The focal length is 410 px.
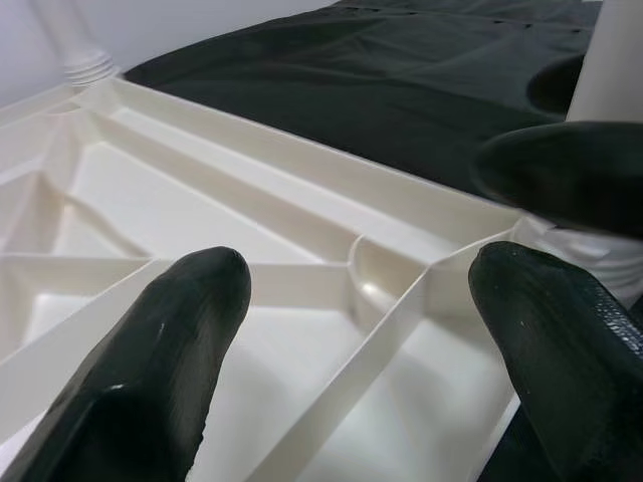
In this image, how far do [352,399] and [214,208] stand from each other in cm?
15.8

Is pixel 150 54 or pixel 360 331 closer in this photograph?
pixel 360 331

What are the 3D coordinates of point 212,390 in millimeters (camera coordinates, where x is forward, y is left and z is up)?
(80, 23, -30)

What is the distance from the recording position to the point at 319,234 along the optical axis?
0.707 ft

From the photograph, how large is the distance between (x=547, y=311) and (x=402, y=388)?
9.4 centimetres

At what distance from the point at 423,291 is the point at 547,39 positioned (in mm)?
464

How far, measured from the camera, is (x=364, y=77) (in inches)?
17.55

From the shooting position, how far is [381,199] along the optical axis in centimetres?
21.3

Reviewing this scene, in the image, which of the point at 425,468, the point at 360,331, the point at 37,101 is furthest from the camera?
the point at 37,101

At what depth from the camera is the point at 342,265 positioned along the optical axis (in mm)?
184

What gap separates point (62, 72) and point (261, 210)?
0.298 meters

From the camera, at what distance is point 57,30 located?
0.372 m

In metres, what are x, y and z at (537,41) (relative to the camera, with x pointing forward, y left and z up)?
(0.481, -0.249, 0.234)

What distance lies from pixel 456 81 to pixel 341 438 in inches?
14.90

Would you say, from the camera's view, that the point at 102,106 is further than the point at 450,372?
Yes

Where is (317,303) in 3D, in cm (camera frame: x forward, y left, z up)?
(18.8, 0.5, -3.1)

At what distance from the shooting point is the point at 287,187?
243mm

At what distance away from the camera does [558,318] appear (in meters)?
0.067

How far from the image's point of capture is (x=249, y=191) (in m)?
0.247

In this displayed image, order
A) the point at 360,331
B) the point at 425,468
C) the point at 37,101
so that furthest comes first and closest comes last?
the point at 37,101 → the point at 360,331 → the point at 425,468

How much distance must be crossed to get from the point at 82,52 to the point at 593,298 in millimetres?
469

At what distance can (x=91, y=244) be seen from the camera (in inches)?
9.70

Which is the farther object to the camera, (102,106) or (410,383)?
(102,106)
